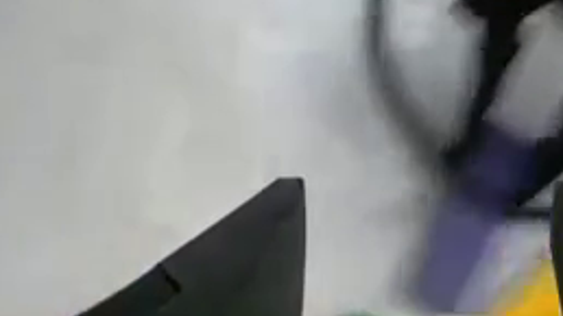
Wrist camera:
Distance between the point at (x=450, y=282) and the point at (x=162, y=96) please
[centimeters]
15.1
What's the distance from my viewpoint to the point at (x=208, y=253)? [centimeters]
8.1
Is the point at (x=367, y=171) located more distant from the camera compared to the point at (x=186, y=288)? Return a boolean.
true
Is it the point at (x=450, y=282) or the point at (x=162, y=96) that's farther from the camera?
point at (x=162, y=96)
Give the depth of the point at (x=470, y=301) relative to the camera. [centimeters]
28.7
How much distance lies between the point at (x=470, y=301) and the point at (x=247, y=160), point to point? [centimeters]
11.1
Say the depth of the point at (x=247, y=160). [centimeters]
31.4
